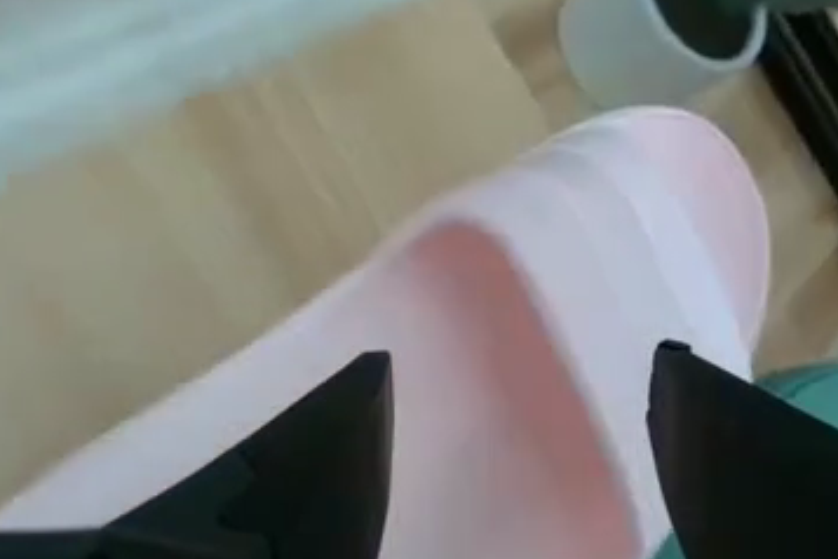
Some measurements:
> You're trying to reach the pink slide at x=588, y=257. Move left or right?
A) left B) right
B)
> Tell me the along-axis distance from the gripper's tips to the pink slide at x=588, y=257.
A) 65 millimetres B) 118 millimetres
A)
